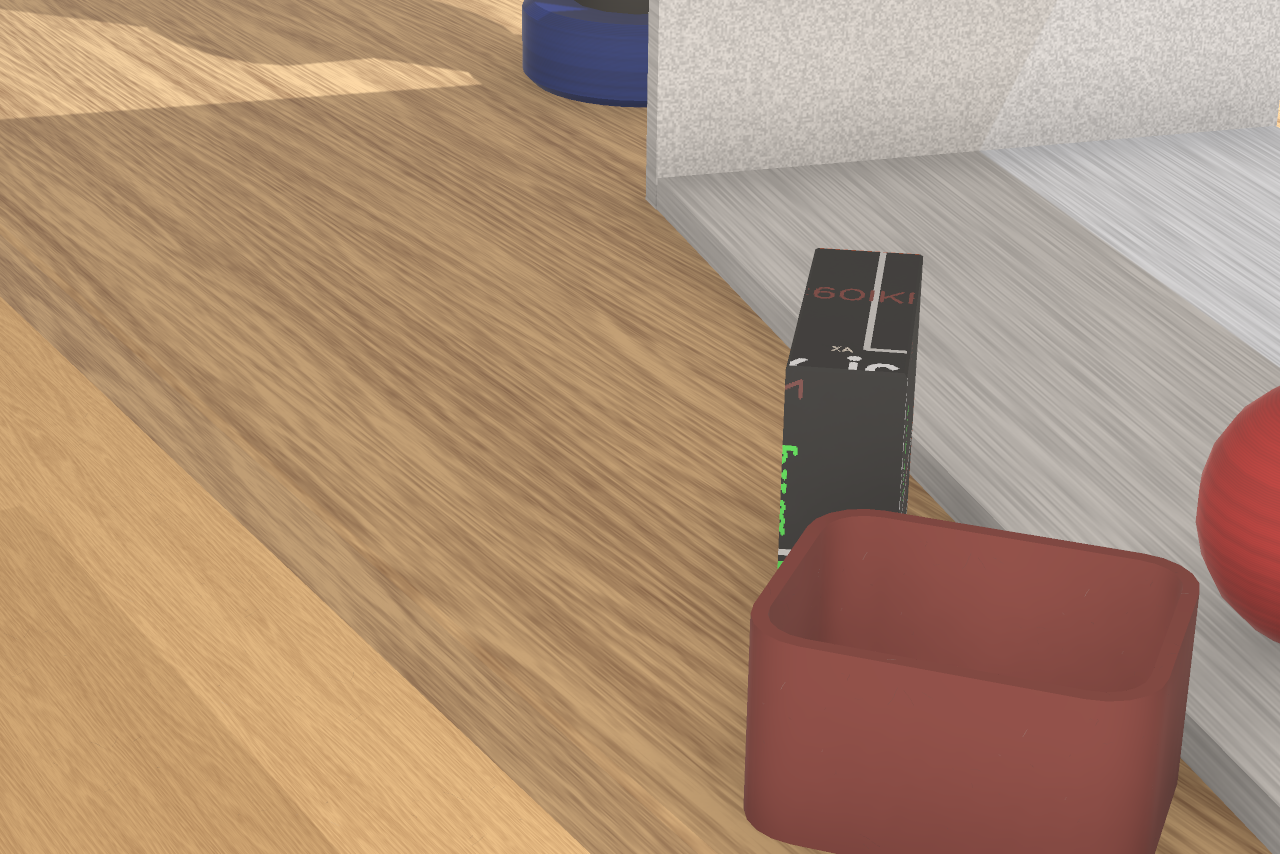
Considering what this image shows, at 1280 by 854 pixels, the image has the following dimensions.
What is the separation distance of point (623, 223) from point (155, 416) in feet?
0.66

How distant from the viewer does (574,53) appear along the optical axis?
1.06 m

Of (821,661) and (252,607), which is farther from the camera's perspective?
(252,607)

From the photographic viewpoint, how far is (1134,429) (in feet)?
2.42

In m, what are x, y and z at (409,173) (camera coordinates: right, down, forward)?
(-0.088, -0.097, 0.980)

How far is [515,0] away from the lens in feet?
4.00

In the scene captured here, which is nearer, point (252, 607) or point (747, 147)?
point (747, 147)

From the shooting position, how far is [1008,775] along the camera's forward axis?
0.53 metres

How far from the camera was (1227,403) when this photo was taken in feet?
2.48

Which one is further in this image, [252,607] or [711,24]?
[252,607]

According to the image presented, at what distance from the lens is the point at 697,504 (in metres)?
0.72

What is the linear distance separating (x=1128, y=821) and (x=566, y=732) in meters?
0.14

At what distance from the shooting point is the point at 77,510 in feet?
9.40

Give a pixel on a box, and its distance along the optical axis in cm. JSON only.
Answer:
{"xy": [850, 389], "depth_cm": 61.1}

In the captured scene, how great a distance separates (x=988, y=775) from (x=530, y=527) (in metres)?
0.20

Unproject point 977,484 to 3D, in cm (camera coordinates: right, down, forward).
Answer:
(9.2, 1.6, 70.2)

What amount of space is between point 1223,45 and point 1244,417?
41.7 centimetres

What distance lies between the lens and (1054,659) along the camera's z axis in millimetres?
596
